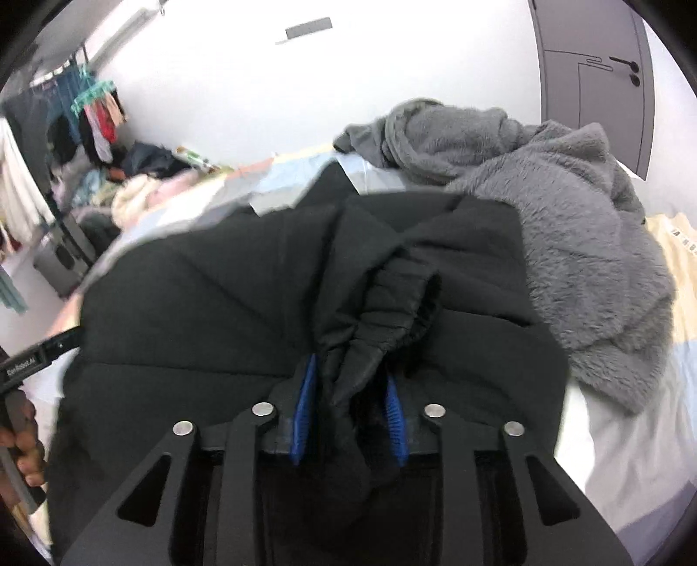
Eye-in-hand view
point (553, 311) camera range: 15 centimetres
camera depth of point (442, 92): 116 centimetres
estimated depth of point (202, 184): 73 centimetres
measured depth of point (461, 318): 12 centimetres
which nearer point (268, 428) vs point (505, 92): point (268, 428)
